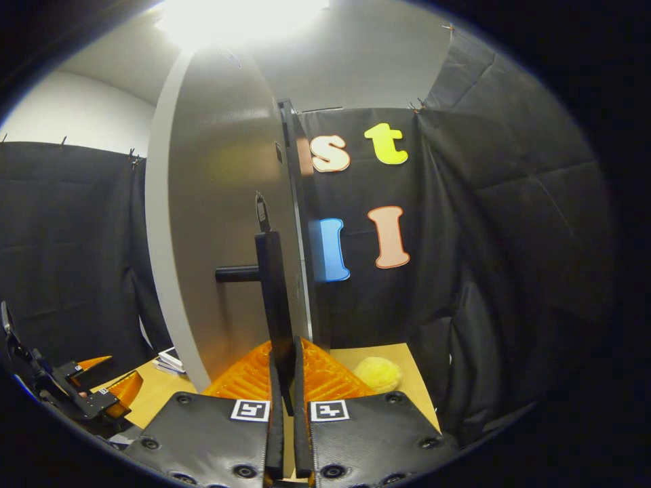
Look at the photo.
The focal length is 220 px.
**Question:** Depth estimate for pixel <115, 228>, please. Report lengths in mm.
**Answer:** 726

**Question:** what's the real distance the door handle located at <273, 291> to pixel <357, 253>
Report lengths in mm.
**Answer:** 868

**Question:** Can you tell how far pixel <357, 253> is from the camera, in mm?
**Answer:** 954

